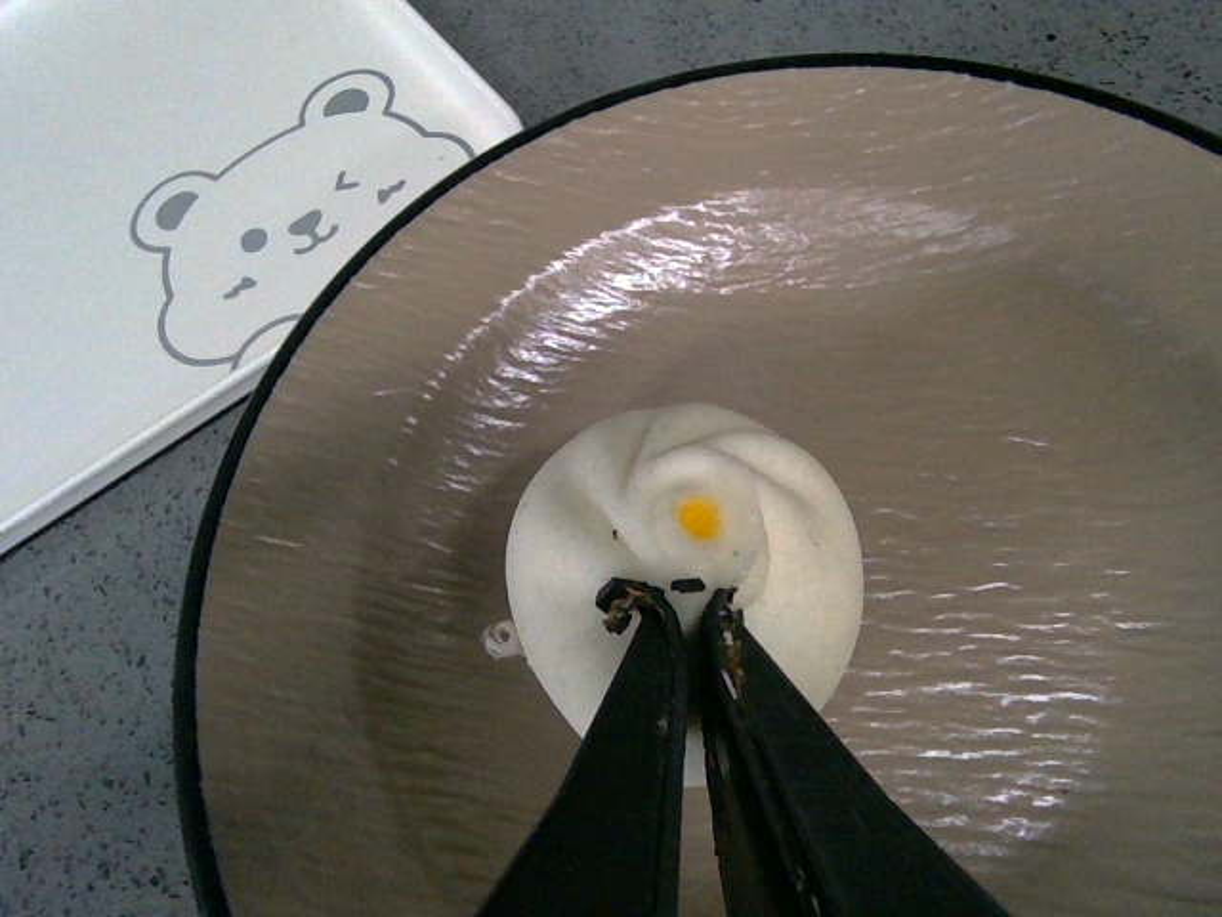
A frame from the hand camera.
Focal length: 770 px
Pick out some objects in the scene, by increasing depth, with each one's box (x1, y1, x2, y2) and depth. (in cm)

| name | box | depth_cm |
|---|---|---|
| brown glass plate | [176, 57, 1222, 917] | 16.0 |
| white bear tray | [0, 0, 521, 554] | 27.1 |

